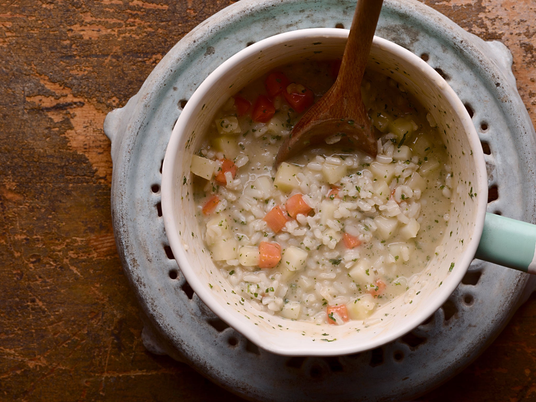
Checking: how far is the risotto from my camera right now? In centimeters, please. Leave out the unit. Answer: 39.2
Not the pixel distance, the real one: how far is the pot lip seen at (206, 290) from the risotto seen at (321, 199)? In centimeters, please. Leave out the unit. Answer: 9.2
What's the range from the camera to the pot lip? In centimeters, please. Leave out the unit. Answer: 34.0
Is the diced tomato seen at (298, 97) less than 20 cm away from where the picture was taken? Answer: no
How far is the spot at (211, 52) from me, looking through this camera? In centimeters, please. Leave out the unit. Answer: 39.7
